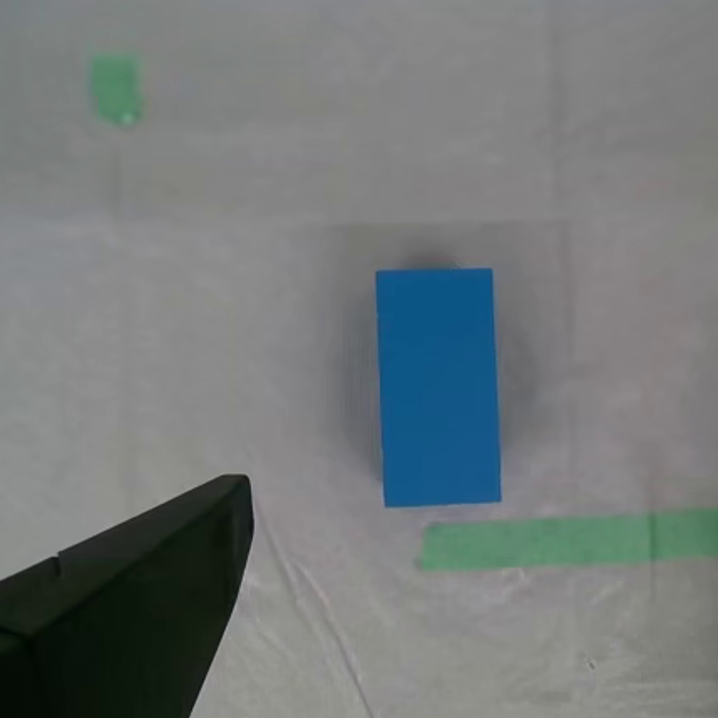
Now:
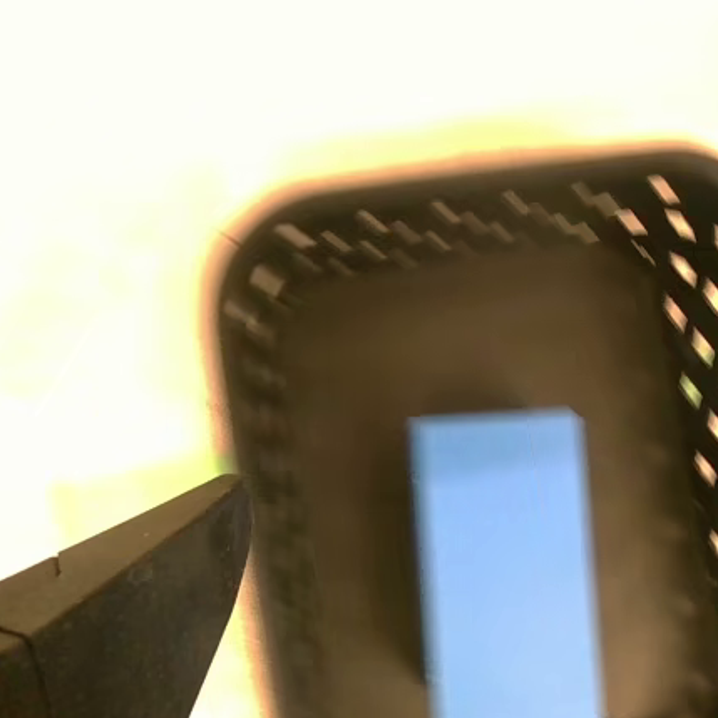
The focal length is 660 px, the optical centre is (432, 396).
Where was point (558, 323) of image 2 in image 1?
out of view
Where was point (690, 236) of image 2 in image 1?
out of view
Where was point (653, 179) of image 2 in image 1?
out of view
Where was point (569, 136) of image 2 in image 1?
out of view
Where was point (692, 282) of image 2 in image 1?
out of view
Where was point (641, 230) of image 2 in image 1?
out of view
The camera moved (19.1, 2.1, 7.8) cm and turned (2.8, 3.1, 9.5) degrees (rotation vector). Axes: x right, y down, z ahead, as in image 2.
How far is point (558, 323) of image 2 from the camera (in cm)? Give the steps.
In image 1: out of view, so can't triangulate
Depth ≈ 20.8 cm
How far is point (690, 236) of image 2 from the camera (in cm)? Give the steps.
In image 1: out of view, so can't triangulate
Depth ≈ 18.0 cm
